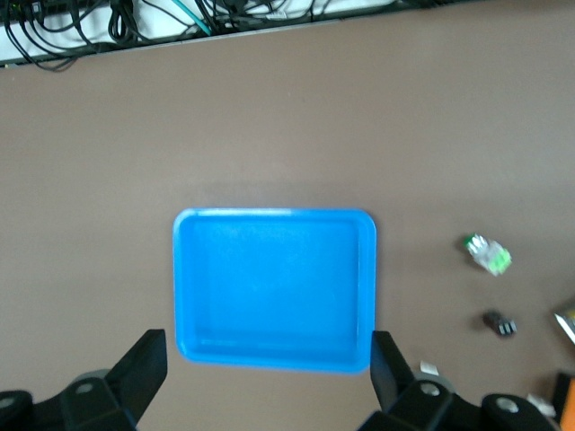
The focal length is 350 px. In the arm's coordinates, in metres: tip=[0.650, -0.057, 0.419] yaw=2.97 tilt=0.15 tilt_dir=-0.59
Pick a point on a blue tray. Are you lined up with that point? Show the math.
Blue tray: at (274, 285)
Where the gripper would land: (320, 249)
Gap right in the image: about -0.079 m
Gap up in the image: about -0.061 m
Image right, in the arm's axes = (cos(yaw), sin(yaw)) = (cos(2.97), sin(2.97)) = (-0.985, 0.171)
Image up, in the arm's axes = (-sin(yaw), cos(yaw)) = (-0.171, -0.985)
Move = gap right * image right + gap up * image up = -0.079 * (-0.985, 0.171) + (-0.061) * (-0.171, -0.985) = (0.088, 0.047) m
New position = tip + move = (0.650, -0.057) + (0.088, 0.047) = (0.738, -0.010) m
Length of the move = sqrt(0.088^2 + 0.047^2) = 0.100 m
Lined up (within 0.02 m)? 0.100 >= 0.02, so no
